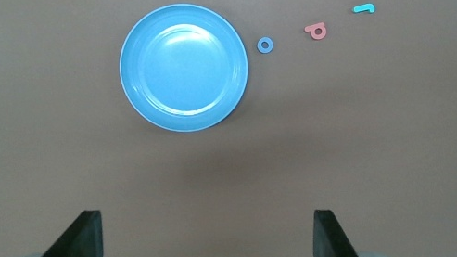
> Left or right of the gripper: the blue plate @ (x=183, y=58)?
Left.
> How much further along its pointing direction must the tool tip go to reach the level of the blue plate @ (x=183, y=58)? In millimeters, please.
Approximately 413 mm.
